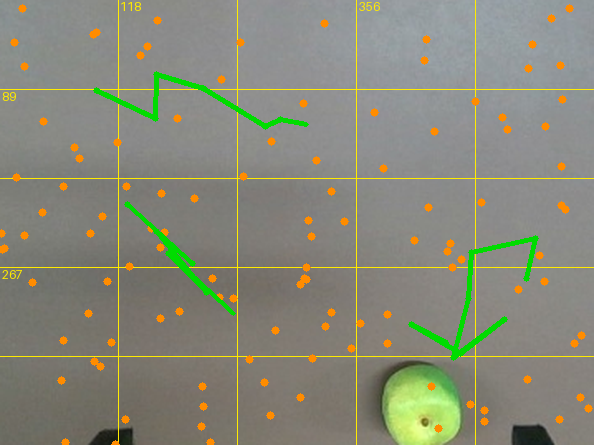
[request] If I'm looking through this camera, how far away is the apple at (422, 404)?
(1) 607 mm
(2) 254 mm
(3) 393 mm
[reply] 1
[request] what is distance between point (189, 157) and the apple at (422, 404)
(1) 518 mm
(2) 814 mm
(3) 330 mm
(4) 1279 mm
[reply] 3
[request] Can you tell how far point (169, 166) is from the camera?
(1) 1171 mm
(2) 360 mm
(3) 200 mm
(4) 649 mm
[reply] 4
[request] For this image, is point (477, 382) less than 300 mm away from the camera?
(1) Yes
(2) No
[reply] 2
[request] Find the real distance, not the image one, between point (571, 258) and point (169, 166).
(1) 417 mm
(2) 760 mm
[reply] 1
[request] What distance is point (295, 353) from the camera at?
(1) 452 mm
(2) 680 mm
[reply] 2
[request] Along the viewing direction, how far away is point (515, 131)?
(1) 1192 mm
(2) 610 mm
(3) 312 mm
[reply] 2
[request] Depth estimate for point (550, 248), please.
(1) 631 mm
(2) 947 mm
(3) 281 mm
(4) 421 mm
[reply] 1
